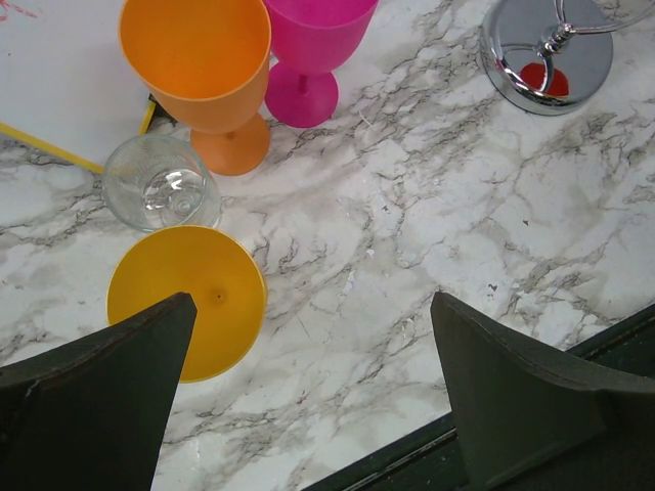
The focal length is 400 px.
How far should I advance the hand so its fingertips are level with the pink goblet in metres? 0.175
Gripper aimed at the pink goblet, within 0.04 m? yes
